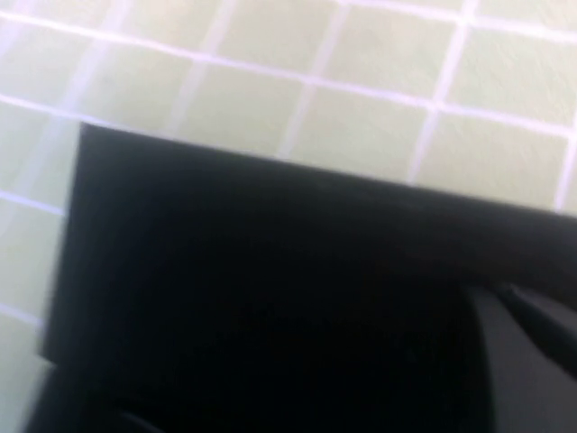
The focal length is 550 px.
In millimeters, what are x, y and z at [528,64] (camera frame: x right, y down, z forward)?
(98, -66, 223)

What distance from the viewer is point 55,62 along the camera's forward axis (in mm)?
268

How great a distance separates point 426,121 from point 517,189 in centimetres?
4.4

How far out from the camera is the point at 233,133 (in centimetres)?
23.6

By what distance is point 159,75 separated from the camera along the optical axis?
255 millimetres

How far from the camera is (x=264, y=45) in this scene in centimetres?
25.0

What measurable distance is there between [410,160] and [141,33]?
145mm

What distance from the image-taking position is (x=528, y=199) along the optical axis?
204 mm

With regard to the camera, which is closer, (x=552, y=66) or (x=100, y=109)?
(x=552, y=66)

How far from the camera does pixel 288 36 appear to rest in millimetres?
250

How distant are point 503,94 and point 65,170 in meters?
0.19

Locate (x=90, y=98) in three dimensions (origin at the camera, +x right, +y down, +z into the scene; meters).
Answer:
(-0.091, -0.060, 0.257)

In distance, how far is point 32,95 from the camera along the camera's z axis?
0.26 meters

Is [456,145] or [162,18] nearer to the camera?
[456,145]

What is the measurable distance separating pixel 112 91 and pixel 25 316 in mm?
107

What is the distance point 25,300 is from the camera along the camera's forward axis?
0.739 feet

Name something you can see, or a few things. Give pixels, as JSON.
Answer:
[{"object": "black lid", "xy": [271, 270]}]
